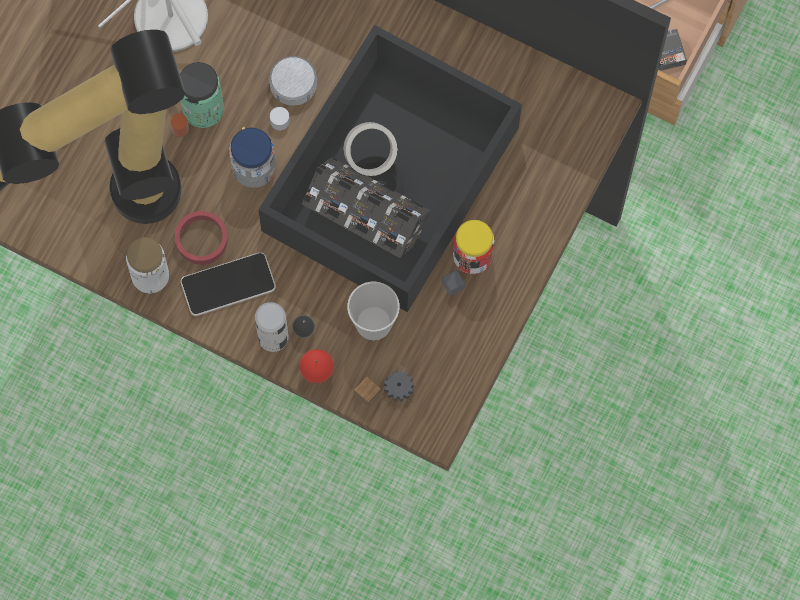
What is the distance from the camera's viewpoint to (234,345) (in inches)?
194.11

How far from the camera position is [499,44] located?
509.6 cm

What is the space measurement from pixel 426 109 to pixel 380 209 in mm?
264

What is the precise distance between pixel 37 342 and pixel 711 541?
141.1cm

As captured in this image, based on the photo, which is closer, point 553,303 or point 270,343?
point 270,343

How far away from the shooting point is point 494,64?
5.085m

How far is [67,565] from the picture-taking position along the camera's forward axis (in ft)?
18.197

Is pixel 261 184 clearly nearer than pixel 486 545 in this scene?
Yes

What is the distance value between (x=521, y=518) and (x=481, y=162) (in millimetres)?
958

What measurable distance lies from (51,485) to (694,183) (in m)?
1.448

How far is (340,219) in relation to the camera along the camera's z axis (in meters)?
4.918

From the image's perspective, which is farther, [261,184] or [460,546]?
[460,546]

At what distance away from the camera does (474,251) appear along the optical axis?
4865mm

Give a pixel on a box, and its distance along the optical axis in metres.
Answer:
(365,207), 4.895 metres

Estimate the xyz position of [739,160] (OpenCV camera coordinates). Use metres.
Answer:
(0.701, -0.288, 5.797)

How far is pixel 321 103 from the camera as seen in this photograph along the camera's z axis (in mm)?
5062

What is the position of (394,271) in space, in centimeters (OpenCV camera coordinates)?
(-1.0, -5.0, 496.8)

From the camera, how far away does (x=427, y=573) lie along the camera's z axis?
554.5 centimetres
